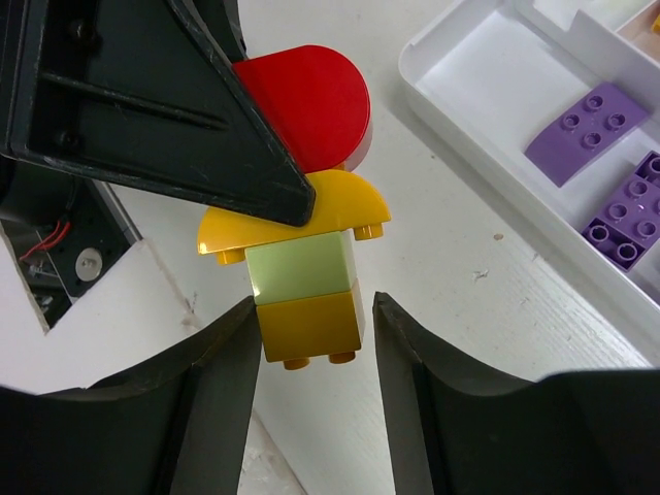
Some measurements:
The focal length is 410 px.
- If the photo were rotated 180 degrees, which side would the purple brick at (605, 113) end up on, left or right?
- Left
- If y increases upward from the bottom of the image, is the y of the purple brick at (605, 113) minus the y of the light green lego at (307, 267) positive or negative?
- Positive
- After rotating the picture half a turn, is the light green lego at (307, 267) on the left or right of the purple brick at (605, 113)?
- Right
- In 'the purple brick at (605, 113) is ___ the camera than the light green lego at (307, 267)', which phrase, farther from or closer to, would make the sentence wrong?
- Closer to
